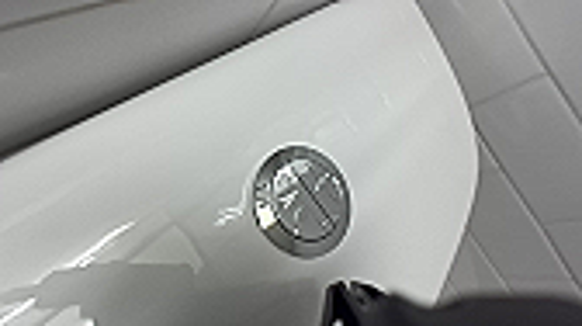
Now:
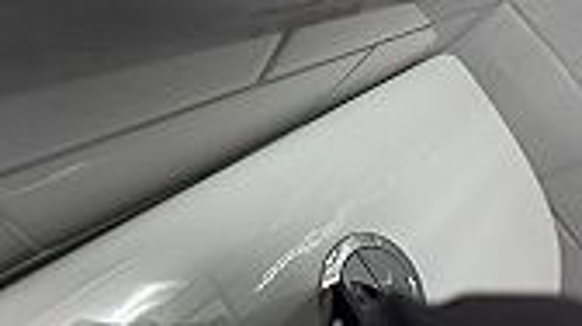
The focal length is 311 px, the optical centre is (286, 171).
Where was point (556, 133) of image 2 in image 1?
[489, 61]
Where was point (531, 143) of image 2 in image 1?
[468, 73]
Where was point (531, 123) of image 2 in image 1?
[470, 52]
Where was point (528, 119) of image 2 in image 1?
[467, 48]
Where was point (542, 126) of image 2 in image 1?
[478, 55]
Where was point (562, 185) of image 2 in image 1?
[492, 112]
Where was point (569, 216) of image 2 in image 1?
[495, 141]
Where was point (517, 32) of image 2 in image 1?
out of view
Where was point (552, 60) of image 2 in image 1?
out of view
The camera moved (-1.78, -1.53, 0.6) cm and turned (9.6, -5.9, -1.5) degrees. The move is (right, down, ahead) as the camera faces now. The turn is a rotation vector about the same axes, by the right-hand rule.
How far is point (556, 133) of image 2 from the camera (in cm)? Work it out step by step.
Same point in image 1: (489, 61)
Lens distortion: small
Corrected for the turn = (489, 61) rotated by (-9.6, 5.9, 1.5) degrees = (530, 117)
Shift in x = 530 − 556 = -26 px
Pixels from centre = 530 − 286 = 244 px
Depth = (focal length × move right − pixels from centre × move ahead) / shift = (311 × (-1.78) − 244 × 0.6) / (-26) = (-553.58 − 146.4) / (-26) = -699.98 / (-26) = 26.9 cm
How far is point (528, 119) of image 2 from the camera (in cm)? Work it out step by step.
Same point in image 1: (467, 48)
Lens distortion: small
Corrected for the turn = (467, 48) rotated by (-9.6, 5.9, 1.5) degrees = (505, 104)
Shift in x = 505 − 528 = -23 px
Pixels from centre = 505 − 286 = 219 px
Depth = (focal length × move right − pixels from centre × move ahead) / shift = (311 × (-1.78) − 219 × 0.6) / (-23) = (-553.58 − 131.4) / (-23) = -684.98 / (-23) = 29.8 cm
